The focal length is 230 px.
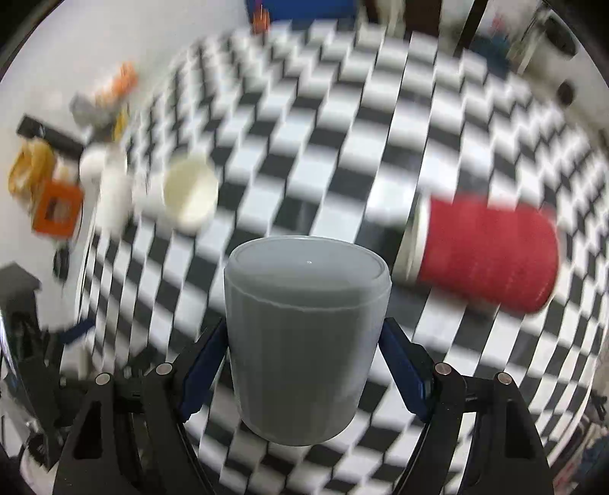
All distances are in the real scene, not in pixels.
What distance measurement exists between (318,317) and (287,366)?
0.078 ft

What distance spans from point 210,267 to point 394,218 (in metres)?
0.186

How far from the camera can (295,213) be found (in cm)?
21.5

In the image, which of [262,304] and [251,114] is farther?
[251,114]

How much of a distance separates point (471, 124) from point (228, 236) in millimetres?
301

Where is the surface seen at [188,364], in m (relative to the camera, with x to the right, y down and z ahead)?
(-0.041, 0.038, 0.071)

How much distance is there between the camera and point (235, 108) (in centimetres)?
24.9

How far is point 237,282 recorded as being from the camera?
0.080m

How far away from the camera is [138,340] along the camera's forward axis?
244 mm

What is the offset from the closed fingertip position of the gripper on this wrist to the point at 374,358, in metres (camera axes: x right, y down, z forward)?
(0.062, 0.051, 0.058)

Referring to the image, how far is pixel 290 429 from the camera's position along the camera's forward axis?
0.089 meters

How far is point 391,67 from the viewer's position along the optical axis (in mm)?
211

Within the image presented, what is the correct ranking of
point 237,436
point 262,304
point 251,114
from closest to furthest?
point 262,304
point 237,436
point 251,114

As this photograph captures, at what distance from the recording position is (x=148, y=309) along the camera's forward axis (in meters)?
0.244

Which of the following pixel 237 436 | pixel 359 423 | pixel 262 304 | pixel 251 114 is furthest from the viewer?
pixel 251 114

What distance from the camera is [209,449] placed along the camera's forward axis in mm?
207

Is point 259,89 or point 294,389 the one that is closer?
point 294,389

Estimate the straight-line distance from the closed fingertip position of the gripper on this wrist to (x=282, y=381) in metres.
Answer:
0.050

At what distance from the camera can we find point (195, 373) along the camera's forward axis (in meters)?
0.070

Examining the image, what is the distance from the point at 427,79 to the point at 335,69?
0.393 feet

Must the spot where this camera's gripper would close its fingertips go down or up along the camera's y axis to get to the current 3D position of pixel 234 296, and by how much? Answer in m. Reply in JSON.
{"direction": "up", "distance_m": 0.023}

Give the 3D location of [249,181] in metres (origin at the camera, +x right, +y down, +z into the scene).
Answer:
(-0.056, -0.080, 0.230)

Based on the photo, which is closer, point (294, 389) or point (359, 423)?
point (294, 389)

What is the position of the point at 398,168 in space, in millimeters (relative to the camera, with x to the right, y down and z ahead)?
(90, -86, 199)

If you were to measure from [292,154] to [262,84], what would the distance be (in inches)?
5.32

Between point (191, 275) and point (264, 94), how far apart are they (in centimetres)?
23.7

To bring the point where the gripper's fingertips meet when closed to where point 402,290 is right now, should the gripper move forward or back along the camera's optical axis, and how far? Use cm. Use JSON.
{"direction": "forward", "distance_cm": 5.9}
